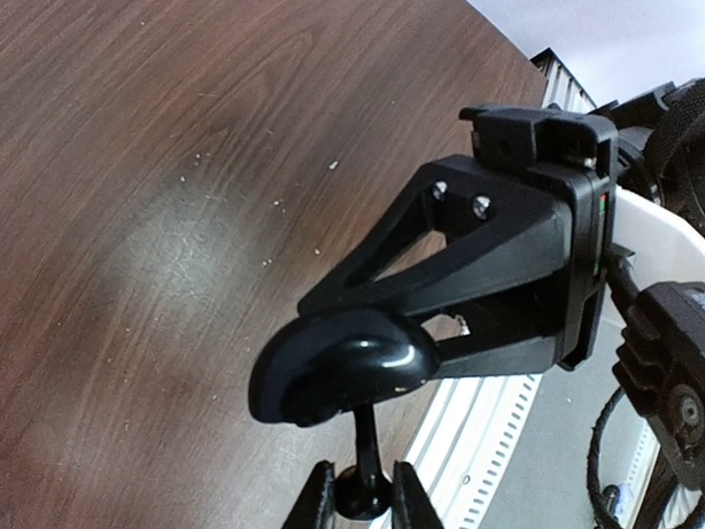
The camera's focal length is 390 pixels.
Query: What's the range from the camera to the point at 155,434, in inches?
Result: 9 inches
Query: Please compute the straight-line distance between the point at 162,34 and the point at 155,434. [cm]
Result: 33 centimeters
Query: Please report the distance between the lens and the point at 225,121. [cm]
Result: 29 centimeters
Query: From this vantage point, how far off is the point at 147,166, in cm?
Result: 26 centimeters
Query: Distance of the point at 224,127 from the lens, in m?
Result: 0.29 meters
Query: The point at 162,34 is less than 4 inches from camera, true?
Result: no
